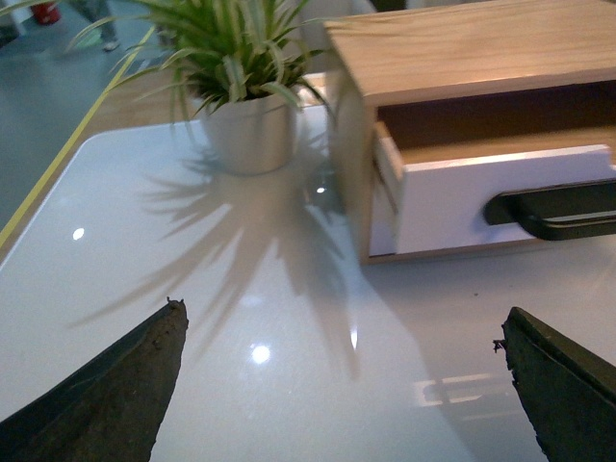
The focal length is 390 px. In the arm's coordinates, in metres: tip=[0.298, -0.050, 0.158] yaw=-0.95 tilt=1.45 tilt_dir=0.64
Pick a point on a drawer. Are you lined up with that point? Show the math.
Drawer: at (453, 198)
Spot straight below the gripper: below the picture
Gap right in the picture ≈ 0.087 m
Gap up in the picture ≈ 0.164 m
Picture right, in the arm's axes = (cos(yaw), sin(yaw)) = (cos(-0.95), sin(-0.95)) = (0.582, -0.813)
Picture up, in the arm's axes = (-sin(yaw), cos(yaw)) = (0.813, 0.582)
Move = gap right * picture right + gap up * picture up = 0.087 * (0.582, -0.813) + 0.164 * (0.813, 0.582) = (0.184, 0.025) m
New position = tip + move = (0.298, -0.050) + (0.184, 0.025) = (0.482, -0.025) m
Length of the move = sqrt(0.184^2 + 0.025^2) = 0.186 m
Lined up (within 0.02 m)? 0.186 >= 0.02, so no
